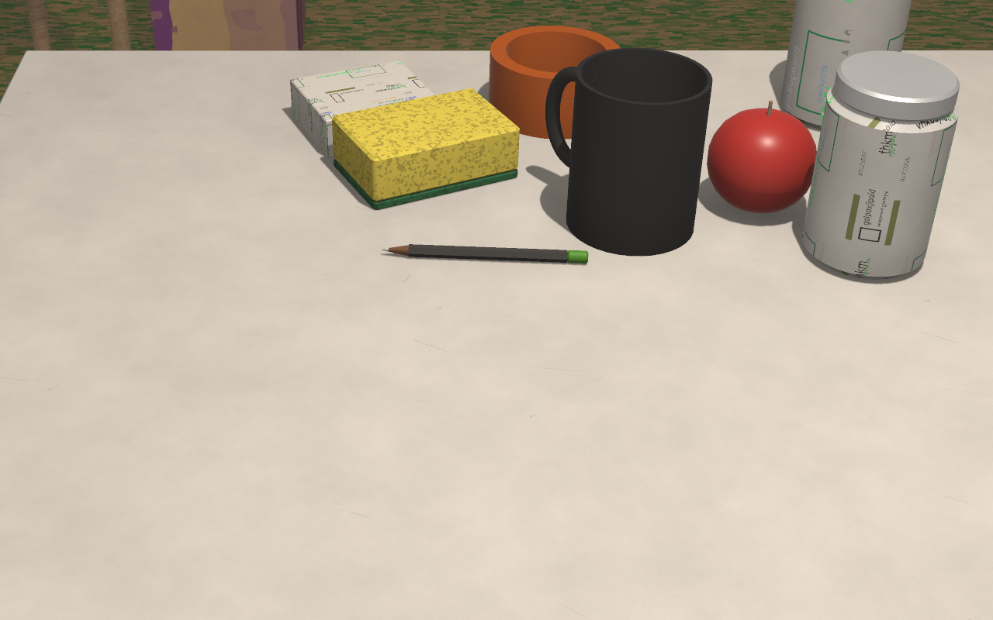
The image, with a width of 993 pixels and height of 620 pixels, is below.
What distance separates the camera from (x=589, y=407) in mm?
772

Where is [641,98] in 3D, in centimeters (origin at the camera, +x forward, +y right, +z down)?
(93.2, 9.6, -14.0)

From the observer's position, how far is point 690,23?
2.908 m

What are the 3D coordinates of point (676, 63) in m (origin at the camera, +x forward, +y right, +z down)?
(0.910, 0.117, -0.159)

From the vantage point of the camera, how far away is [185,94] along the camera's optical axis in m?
1.082

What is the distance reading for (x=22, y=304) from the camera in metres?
0.837

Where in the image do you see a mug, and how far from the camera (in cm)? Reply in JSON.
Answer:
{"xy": [632, 148], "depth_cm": 86.3}

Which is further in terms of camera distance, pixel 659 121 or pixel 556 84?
pixel 556 84

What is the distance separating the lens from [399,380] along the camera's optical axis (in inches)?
30.99

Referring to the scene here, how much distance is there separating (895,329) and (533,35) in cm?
38.8

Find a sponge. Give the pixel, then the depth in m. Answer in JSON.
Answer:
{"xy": [424, 148], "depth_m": 0.937}

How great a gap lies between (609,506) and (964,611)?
0.174 m

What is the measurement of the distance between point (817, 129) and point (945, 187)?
4.52 inches

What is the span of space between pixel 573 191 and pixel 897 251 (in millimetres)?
206

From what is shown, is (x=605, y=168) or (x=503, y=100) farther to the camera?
(x=503, y=100)

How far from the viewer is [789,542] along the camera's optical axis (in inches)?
27.08

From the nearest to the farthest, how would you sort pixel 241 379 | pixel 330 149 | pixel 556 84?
pixel 241 379
pixel 556 84
pixel 330 149

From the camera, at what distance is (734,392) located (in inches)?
30.99

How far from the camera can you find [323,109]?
3.283 ft
